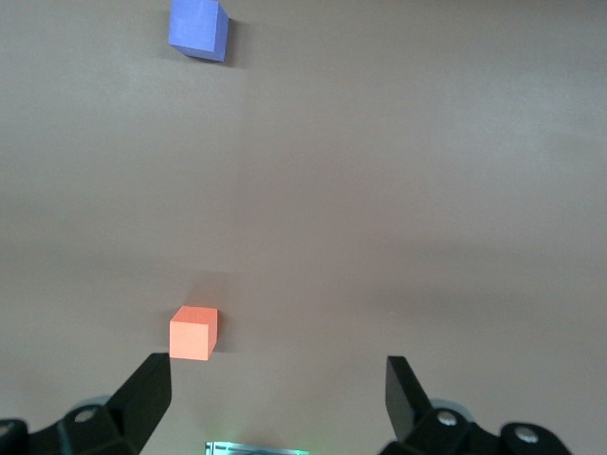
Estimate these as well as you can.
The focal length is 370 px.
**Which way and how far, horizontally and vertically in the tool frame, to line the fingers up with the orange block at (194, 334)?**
Left: 157 millimeters; down: 148 millimeters.

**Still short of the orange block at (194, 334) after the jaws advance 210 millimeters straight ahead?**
Yes.

